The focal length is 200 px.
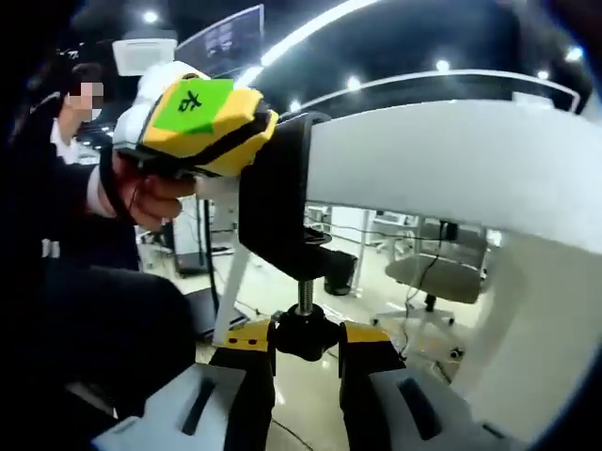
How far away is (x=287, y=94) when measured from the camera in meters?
3.431

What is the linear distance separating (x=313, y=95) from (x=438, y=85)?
95.18 inches

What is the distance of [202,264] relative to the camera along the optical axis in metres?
1.552

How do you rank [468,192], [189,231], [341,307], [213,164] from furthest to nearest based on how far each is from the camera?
[189,231], [341,307], [213,164], [468,192]

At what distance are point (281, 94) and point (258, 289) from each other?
12.587 feet

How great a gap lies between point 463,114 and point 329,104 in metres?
4.431

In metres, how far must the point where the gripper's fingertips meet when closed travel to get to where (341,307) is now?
1.247

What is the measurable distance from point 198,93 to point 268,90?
171.94 inches

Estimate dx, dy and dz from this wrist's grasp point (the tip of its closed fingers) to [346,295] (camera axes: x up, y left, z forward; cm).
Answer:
(-47.3, -26.1, 130.9)

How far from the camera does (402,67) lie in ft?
6.653

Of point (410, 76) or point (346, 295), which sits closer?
point (346, 295)

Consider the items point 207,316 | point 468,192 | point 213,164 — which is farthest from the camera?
point 207,316

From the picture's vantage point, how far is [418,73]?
6.499ft

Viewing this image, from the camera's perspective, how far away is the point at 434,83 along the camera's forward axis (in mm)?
2087

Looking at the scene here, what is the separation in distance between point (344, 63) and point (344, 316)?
336.0 centimetres

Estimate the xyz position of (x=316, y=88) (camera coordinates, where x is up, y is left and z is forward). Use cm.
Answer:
(264.5, -10.7, 314.6)

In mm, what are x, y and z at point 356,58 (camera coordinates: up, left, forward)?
(2528, -692, 2127)

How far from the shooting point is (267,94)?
11.324ft

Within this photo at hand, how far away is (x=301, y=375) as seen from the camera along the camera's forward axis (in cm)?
65.9

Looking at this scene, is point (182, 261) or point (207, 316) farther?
point (182, 261)

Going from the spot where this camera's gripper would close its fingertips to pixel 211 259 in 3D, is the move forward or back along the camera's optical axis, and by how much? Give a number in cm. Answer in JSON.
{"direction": "forward", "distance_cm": 80.7}

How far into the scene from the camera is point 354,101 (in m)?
3.355

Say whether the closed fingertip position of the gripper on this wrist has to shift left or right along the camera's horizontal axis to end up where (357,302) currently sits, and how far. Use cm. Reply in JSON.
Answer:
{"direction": "right", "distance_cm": 32.8}

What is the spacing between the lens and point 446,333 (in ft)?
2.773

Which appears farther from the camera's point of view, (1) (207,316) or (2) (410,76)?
(2) (410,76)

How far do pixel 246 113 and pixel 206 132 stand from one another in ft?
0.046

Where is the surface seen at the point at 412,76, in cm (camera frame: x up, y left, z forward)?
(229.5, -155.1, 208.2)
